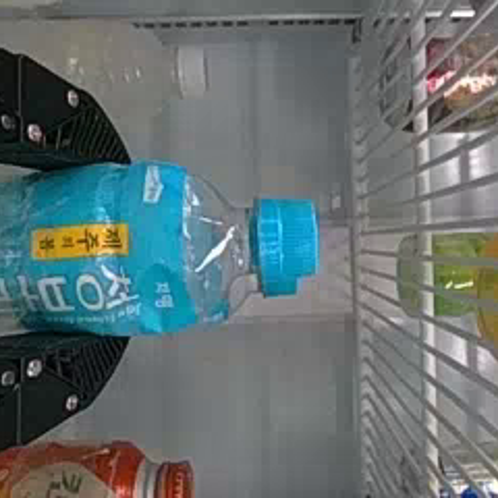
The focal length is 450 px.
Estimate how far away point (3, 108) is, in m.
0.12
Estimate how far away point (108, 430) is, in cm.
44.2
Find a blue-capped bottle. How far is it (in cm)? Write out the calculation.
Pixel: (79, 250)
Edge pixels: (107, 165), (111, 335)
Span in the image = sqrt((111 - 107)^2 + (335 - 165)^2) = 170 px
Actual span: about 6.0 cm
Depth = focal length * actual span / span in the image = 450 * 6.0 / 170 = 15.9 cm
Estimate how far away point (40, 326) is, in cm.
16.2
